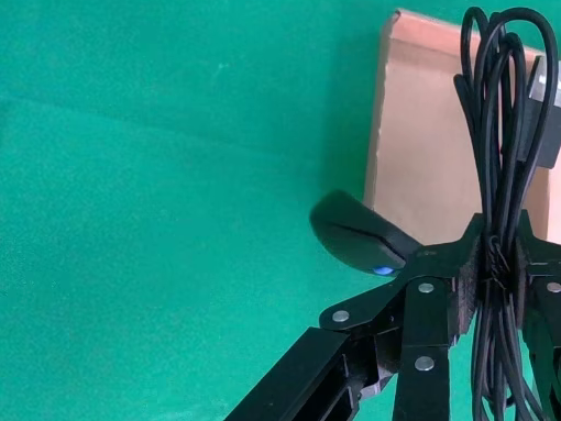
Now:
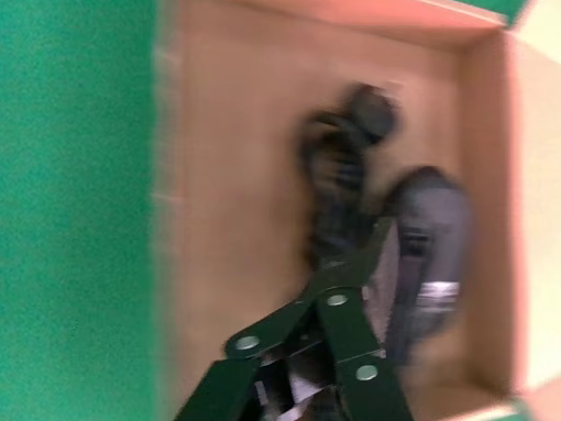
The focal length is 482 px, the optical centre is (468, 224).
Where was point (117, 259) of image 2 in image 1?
[338, 162]
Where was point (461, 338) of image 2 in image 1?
hidden
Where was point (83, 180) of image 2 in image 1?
[328, 123]
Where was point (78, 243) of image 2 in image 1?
[324, 152]
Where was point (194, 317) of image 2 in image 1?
[367, 196]
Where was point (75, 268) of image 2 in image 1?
[322, 163]
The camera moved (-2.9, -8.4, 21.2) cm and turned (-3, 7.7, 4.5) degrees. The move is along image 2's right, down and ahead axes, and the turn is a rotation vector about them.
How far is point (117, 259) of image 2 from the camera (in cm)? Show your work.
Match in image 1: (338, 162)
Lens distortion: small
Corrected for the turn = (338, 162) rotated by (3, -7.7, -4.5) degrees = (258, 146)
Disparity in x = 258 - 117 = 141 px
Pixels from centre = 258 - 468 = -210 px
Depth = (focal length * move right - pixels from centre * move ahead) / disparity = (482 * (-2.9) - (-210) * 21.2) / 141 = (-1397.8 - (-4452)) / 141 = 3054.2 / 141 = 21.7 cm
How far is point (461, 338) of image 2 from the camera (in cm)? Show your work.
Match in image 1: hidden, so can't triangulate
Depth by eye: about 31.0 cm
